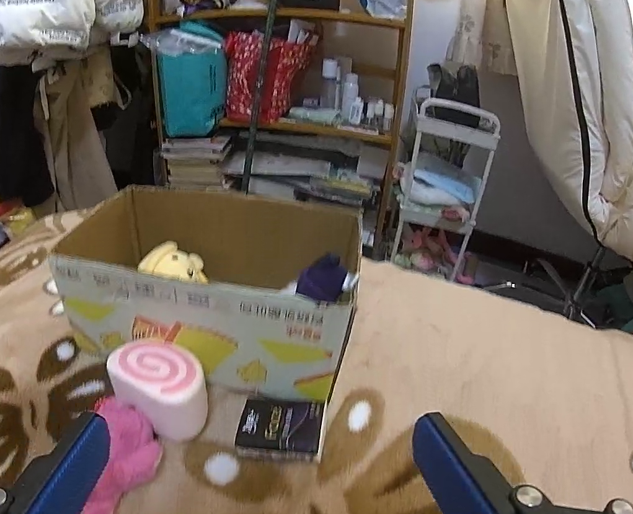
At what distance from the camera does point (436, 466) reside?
0.090 meters

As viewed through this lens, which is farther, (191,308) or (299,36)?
(299,36)

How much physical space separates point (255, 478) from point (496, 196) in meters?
1.313

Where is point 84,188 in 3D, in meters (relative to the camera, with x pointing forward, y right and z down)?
(1.032, -0.716, -0.240)

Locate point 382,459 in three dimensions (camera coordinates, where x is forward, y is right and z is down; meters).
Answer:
(0.270, 0.057, 0.157)

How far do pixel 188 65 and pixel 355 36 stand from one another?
0.538m

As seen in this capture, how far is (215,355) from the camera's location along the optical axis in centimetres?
28.0

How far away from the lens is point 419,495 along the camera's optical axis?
0.247 meters

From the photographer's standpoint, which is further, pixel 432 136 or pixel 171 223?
pixel 432 136

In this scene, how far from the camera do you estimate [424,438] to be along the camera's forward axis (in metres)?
0.101

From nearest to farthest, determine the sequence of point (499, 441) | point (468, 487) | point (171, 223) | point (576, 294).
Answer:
1. point (468, 487)
2. point (499, 441)
3. point (171, 223)
4. point (576, 294)

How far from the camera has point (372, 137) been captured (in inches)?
38.96

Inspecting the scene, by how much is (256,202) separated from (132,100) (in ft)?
3.263

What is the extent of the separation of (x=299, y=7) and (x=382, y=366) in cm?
89.5

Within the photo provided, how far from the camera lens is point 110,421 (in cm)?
21.9

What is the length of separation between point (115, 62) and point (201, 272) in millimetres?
995

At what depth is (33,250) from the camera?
456 millimetres

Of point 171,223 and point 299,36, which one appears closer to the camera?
point 171,223

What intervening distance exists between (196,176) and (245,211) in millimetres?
805

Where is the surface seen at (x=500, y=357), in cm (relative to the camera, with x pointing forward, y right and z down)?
(37.8, 20.6, 10.2)

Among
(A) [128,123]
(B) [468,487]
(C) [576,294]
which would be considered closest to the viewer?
(B) [468,487]

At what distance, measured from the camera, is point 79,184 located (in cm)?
102.3

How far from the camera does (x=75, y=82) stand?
863 mm
